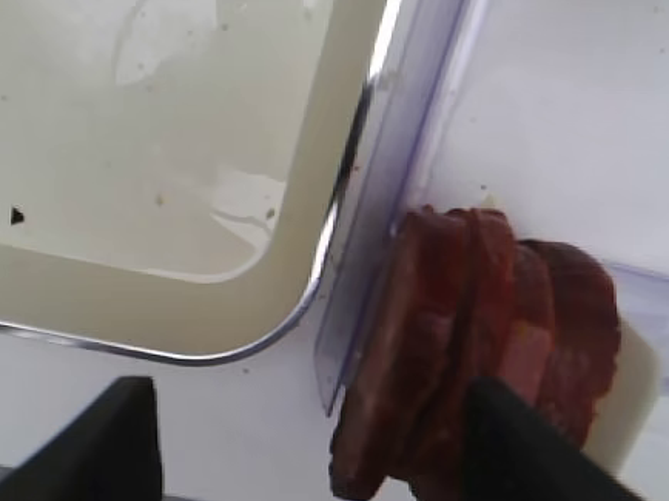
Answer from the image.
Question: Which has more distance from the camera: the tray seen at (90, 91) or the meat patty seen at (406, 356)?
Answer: The tray.

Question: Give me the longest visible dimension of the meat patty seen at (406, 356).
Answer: 5.9 cm.

